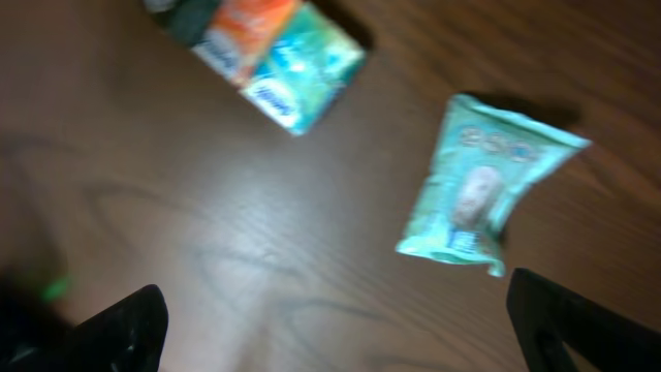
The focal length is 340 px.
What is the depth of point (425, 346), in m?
0.293
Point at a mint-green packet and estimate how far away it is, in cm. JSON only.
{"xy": [501, 150], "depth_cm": 21.5}
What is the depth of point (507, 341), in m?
0.281
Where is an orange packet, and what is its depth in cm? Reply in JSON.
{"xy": [249, 21], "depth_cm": 21.8}
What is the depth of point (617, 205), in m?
0.242
